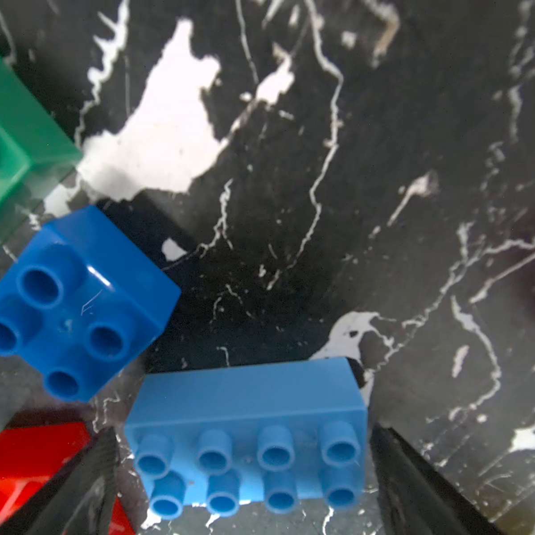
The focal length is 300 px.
**In image space from the wrist cam, does the gripper go up or down toward the blue block at (77, 309)?**
up

**Looking at this frame, should the TCP go left to align with the blue block at (77, 309)? Write 1 for yes and 0 for no.**
1

**Please report the distance between the lens and the blue block at (77, 309). Measure in inches. Number only.**
2.6

